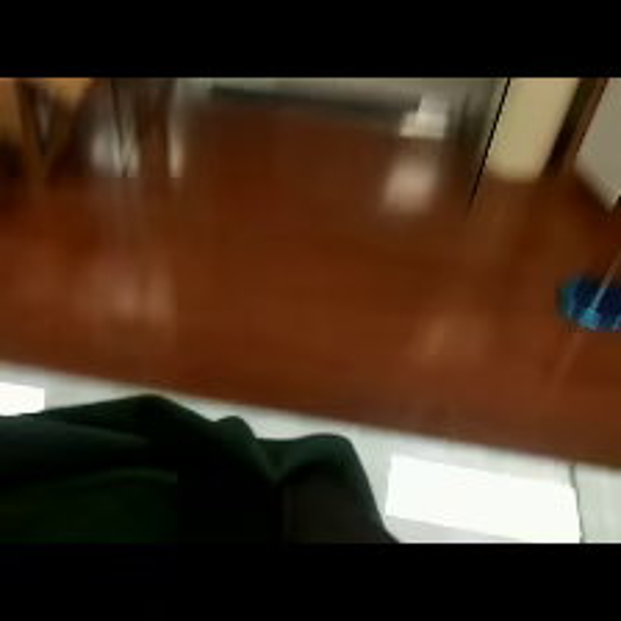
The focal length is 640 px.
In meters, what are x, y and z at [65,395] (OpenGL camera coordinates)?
(-0.270, -0.065, -0.841)

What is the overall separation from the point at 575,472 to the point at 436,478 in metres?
0.17

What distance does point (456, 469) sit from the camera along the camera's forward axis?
0.77 metres

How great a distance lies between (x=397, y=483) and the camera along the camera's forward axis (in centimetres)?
75.3

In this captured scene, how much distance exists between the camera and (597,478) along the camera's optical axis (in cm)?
78.0

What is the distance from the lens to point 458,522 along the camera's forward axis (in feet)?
2.37

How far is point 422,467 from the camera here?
0.77 metres

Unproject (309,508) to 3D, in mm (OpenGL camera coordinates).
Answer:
(9, -38, -148)

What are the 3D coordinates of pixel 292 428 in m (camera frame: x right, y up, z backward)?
(0.029, -0.104, -0.804)

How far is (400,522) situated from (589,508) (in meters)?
0.23

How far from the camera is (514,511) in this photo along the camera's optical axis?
2.420ft

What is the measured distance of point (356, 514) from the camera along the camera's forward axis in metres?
0.15

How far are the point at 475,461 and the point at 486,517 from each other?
2.95 inches

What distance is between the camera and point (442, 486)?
754 mm

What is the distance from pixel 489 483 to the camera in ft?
2.50
